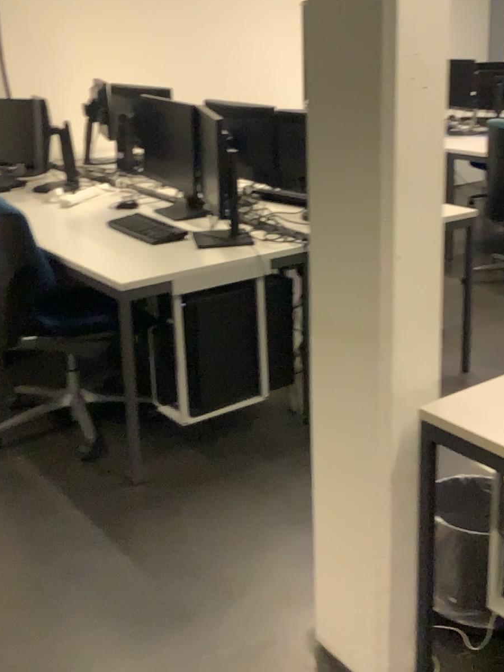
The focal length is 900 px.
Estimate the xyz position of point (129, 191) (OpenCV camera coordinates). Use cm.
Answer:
(-61, -72, 443)

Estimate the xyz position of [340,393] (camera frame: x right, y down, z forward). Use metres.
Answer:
(0.20, 0.13, 2.10)

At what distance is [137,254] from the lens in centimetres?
327

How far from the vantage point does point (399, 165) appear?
1780mm

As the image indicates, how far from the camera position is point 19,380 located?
13.2ft

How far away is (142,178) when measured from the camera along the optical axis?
458 centimetres

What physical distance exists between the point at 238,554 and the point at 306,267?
1059 millimetres

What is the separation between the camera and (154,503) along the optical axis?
3.04m

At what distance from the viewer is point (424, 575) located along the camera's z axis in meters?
2.14

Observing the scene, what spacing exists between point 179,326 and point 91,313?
17.7 inches

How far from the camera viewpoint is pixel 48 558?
2.75 m

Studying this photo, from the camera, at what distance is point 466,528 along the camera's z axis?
2.33 meters

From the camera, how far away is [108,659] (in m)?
2.33

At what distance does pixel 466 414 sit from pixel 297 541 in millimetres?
1053

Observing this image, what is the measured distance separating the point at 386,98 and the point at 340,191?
0.26 metres

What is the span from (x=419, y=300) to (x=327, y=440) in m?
0.47

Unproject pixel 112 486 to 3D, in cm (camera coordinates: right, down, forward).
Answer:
(-48, 51, 316)
